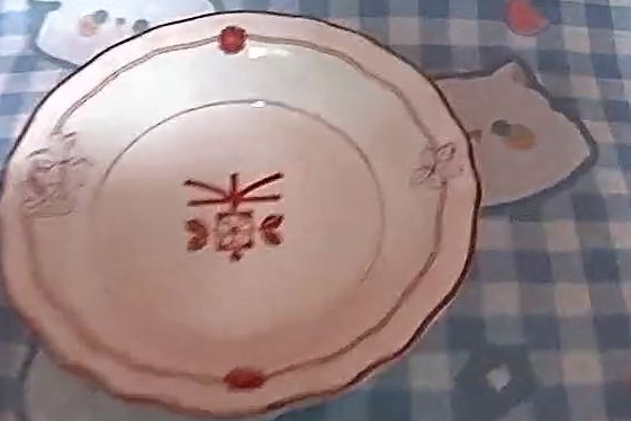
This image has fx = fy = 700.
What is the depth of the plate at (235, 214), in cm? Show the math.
Actual span ≈ 17.2 cm
Opposite edges: (1, 267), (471, 158)
Span in pixels = √((471 − 1)² + (267 − 158)²) = 482 px
Distance = focal length × actual span ÷ span in pixels = 700 × 17.2 ÷ 482 = 25.0 cm
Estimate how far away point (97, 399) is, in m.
0.234
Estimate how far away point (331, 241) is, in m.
0.259
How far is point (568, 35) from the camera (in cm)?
32.3
